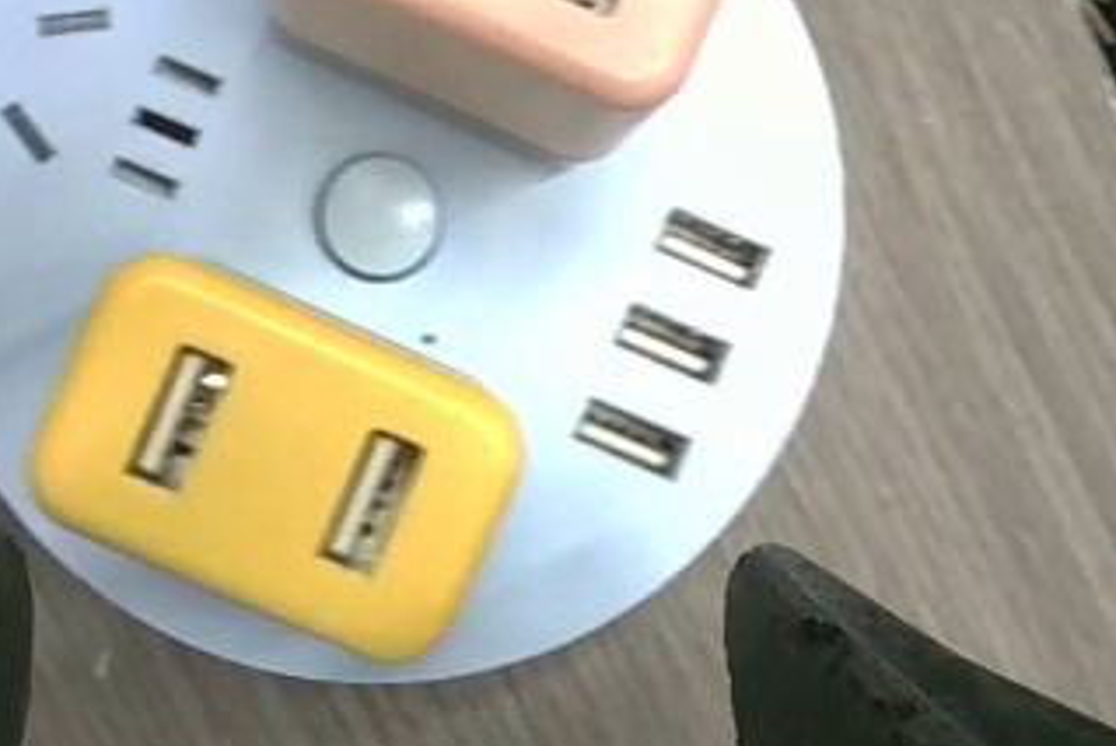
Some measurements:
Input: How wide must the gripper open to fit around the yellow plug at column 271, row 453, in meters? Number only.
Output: 0.026
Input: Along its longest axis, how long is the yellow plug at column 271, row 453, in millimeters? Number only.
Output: 39
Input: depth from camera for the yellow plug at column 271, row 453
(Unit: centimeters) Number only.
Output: 13.0
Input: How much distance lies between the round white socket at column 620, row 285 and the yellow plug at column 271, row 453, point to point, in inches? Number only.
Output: 2.4
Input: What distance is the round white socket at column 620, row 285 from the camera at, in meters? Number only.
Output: 0.175
